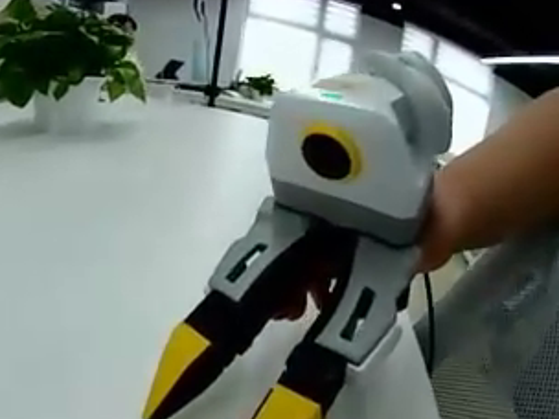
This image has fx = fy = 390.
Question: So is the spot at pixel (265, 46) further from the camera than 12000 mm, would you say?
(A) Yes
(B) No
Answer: (B) No

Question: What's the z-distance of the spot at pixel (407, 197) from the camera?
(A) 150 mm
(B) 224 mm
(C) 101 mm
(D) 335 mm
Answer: (A) 150 mm

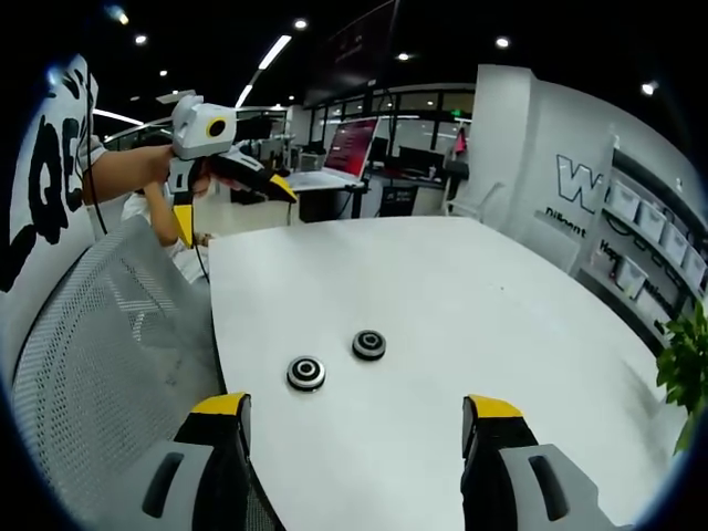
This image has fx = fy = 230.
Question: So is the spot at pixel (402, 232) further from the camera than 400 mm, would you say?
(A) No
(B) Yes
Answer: (B) Yes

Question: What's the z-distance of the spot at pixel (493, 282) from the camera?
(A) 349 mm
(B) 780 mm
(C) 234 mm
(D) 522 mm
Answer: (D) 522 mm

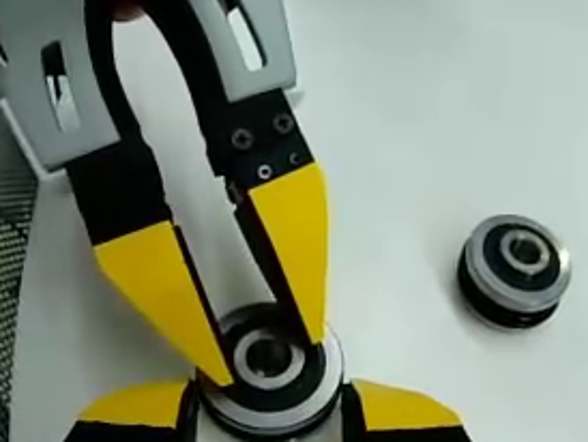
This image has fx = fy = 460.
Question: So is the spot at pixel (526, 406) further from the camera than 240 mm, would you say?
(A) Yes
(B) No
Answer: (B) No

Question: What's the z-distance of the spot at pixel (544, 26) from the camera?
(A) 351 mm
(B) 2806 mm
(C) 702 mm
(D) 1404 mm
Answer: (A) 351 mm

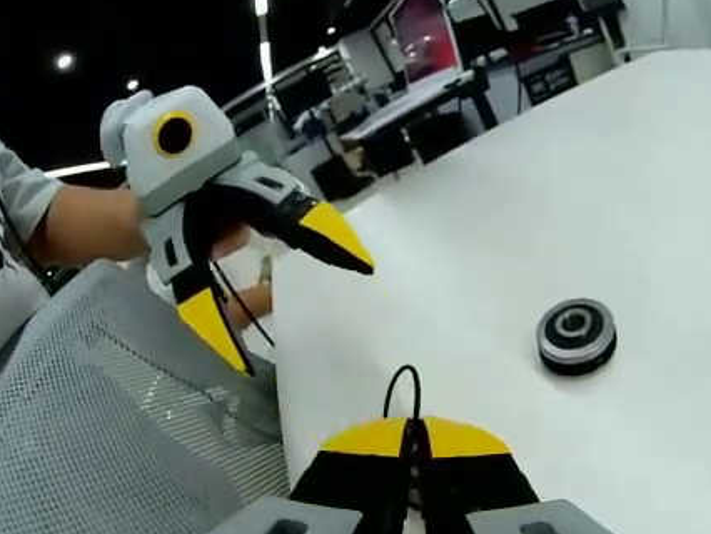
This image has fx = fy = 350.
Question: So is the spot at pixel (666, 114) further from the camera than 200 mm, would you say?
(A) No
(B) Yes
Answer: (B) Yes

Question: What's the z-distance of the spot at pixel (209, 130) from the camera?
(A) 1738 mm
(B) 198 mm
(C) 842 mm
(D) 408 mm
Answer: (B) 198 mm

